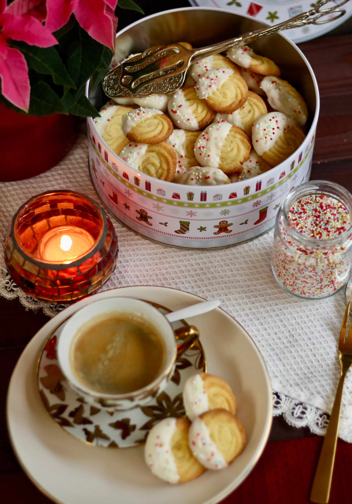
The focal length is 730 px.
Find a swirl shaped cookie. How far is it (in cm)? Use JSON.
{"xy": [171, 451], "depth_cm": 46.3}
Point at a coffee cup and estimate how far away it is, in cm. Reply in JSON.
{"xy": [124, 344], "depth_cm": 50.1}
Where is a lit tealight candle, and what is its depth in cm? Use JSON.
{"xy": [65, 244], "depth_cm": 55.1}
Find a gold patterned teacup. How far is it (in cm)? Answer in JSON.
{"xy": [141, 314], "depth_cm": 49.7}
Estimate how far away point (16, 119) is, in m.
0.553
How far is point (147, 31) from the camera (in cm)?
61.5
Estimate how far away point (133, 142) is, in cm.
57.3
